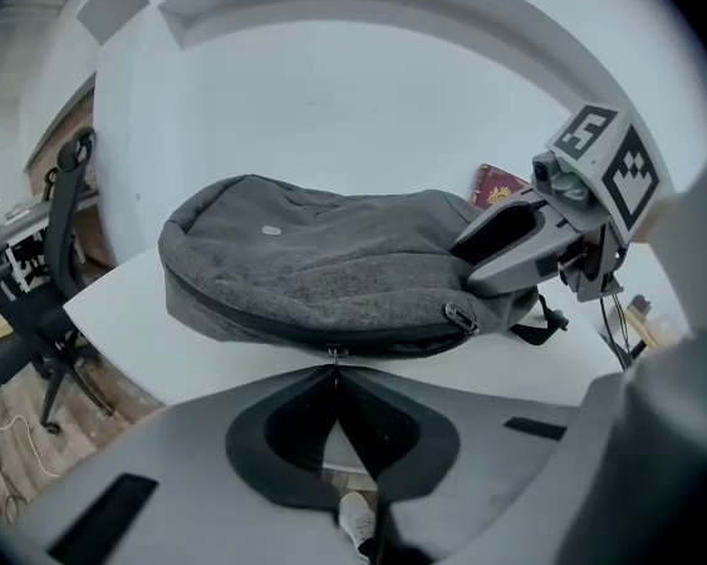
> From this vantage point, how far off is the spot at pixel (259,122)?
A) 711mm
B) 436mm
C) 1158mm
B) 436mm
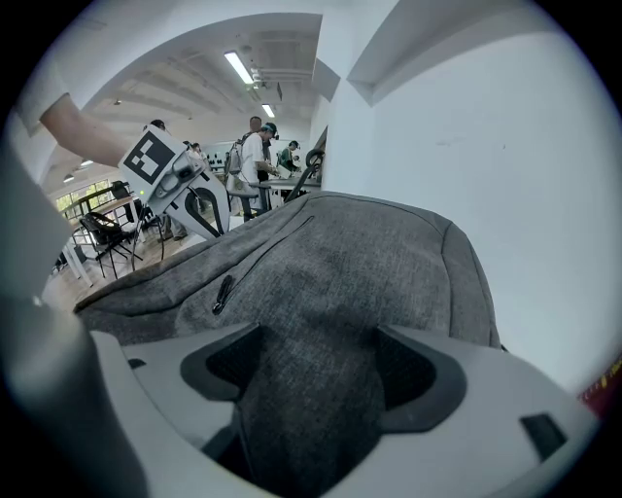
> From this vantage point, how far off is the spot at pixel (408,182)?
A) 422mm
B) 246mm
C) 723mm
A) 422mm
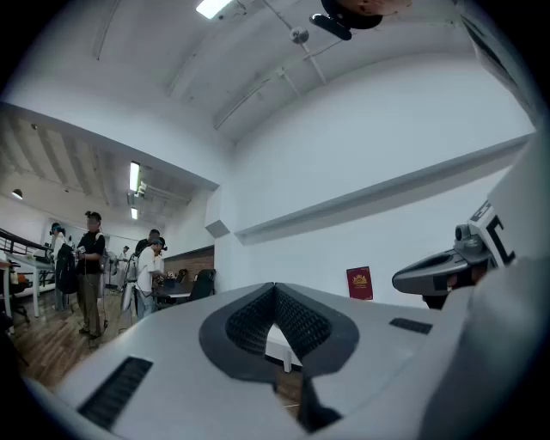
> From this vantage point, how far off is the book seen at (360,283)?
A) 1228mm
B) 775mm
B) 775mm
